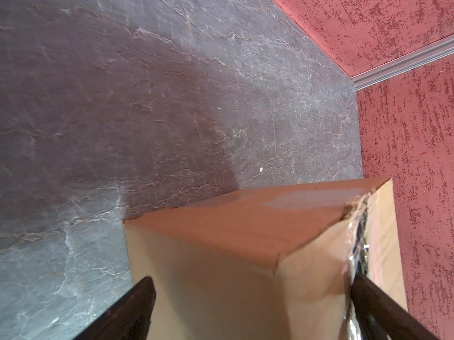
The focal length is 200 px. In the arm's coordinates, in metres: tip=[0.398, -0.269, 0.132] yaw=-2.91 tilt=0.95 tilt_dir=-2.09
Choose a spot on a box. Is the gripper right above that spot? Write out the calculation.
Box: at (242, 257)
Spot straight below the gripper: (251, 287)
Offset right in the image ≈ -0.028 m
Offset up in the image ≈ 0.021 m
Image right, in the arm's axes = (cos(yaw), sin(yaw)) = (cos(-2.91), sin(-2.91)) = (-0.973, -0.230)
Image up, in the arm's axes = (-sin(yaw), cos(yaw)) = (0.230, -0.973)
Move = offset right × image right + offset up × image up = -0.028 × (-0.973, -0.230) + 0.021 × (0.230, -0.973) = (0.032, -0.014) m
New position = tip + move = (0.398, -0.269) + (0.032, -0.014) = (0.430, -0.283) m
Length of the move = √(0.032² + (-0.014)²) = 0.035 m
Lined up (within 0.02 m)? 0.035 ≥ 0.02, so no
